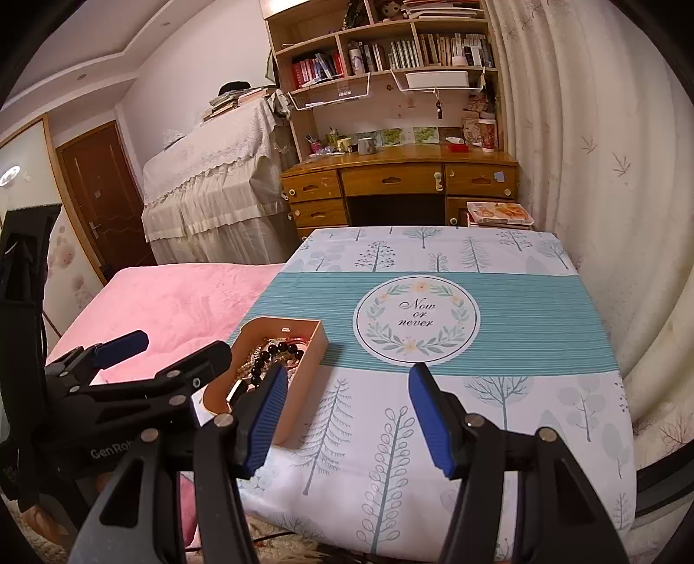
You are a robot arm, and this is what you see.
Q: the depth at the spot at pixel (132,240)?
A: 7.9 ft.
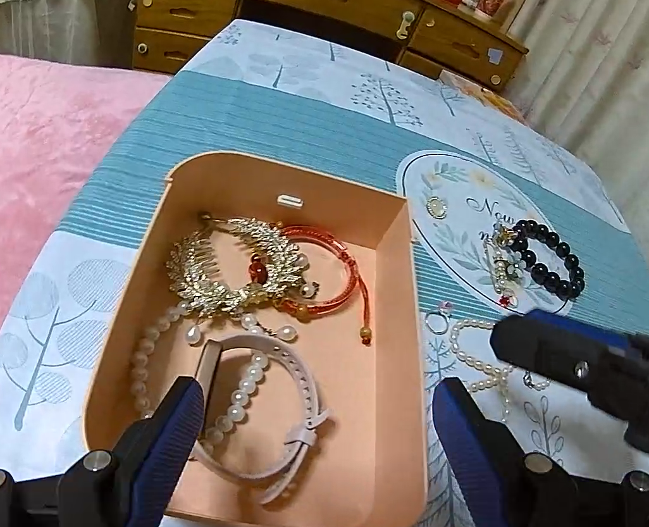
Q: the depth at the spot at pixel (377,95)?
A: 1.4 ft.
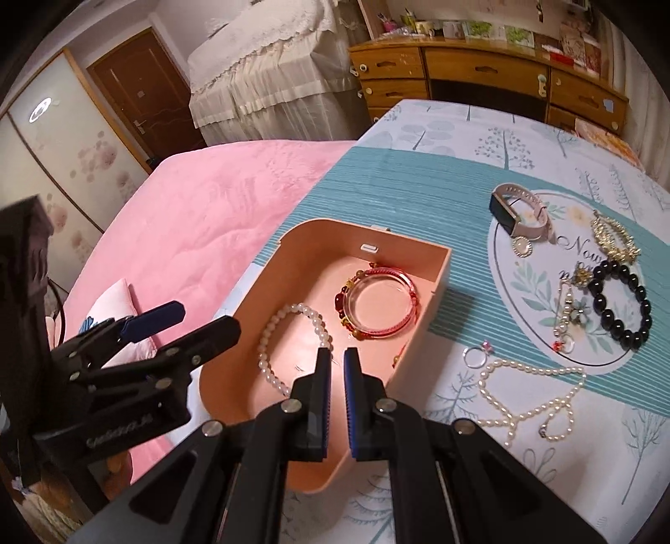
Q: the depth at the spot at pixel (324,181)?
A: 1.1 ft.
